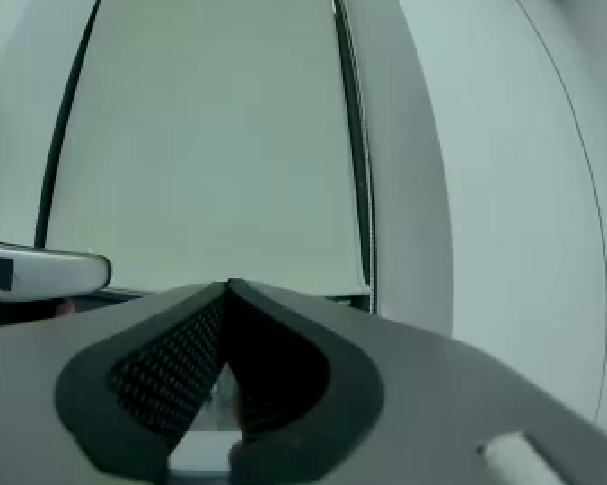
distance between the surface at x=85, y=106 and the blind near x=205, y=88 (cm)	29.2
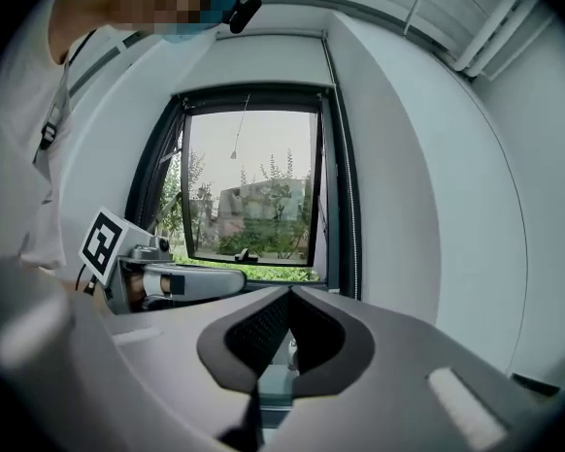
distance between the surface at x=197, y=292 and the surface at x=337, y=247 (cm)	35.5
